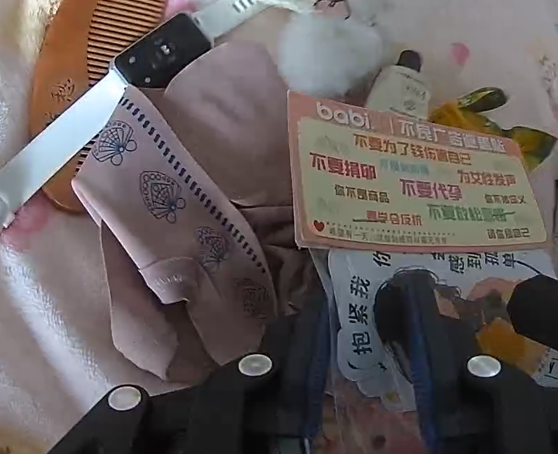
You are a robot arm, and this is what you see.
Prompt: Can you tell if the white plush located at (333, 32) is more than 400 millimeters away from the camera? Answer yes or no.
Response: no

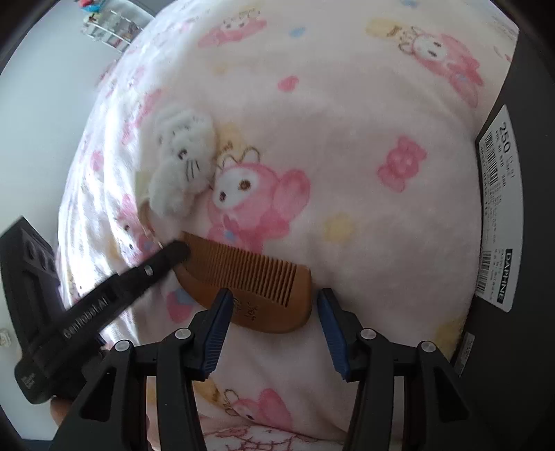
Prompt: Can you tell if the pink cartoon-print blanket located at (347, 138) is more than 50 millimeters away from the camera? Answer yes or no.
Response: yes

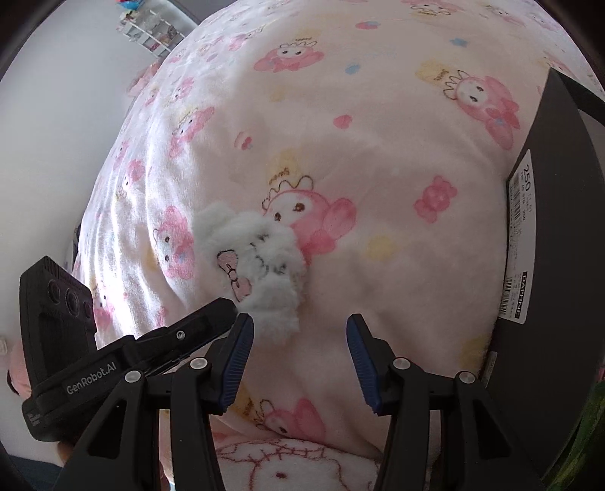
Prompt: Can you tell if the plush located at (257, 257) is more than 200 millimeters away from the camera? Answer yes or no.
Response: no

